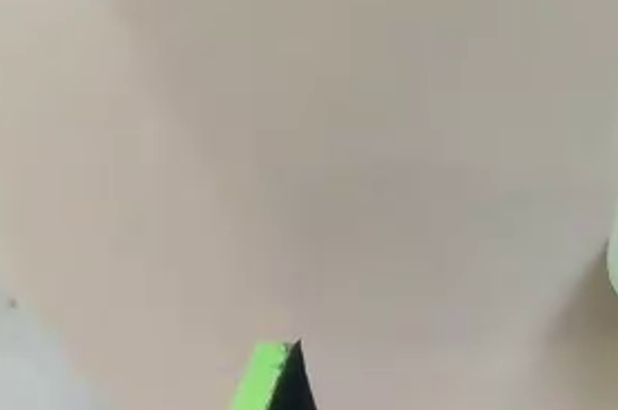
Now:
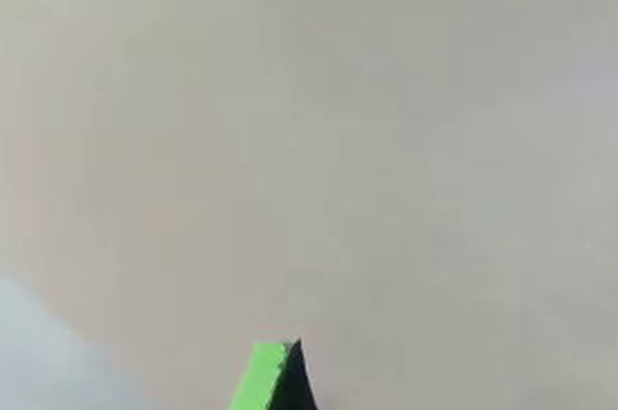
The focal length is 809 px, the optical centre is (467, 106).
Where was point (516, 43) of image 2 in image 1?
[439, 311]
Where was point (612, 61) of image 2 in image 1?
[495, 332]
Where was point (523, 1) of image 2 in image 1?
[448, 285]
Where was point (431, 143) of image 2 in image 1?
[376, 364]
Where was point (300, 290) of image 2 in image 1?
out of view
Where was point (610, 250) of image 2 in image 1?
out of view
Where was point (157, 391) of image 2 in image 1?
out of view
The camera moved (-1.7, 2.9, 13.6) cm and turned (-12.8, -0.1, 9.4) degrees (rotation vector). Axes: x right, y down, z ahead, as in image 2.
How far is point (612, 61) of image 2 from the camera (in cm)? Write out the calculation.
In image 1: (495, 332)
Lens distortion: too large to triangulate
Depth by eye ≈ 21.2 cm
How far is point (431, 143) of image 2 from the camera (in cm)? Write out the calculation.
In image 1: (376, 364)
Lens distortion: too large to triangulate
Depth by eye ≈ 20.8 cm
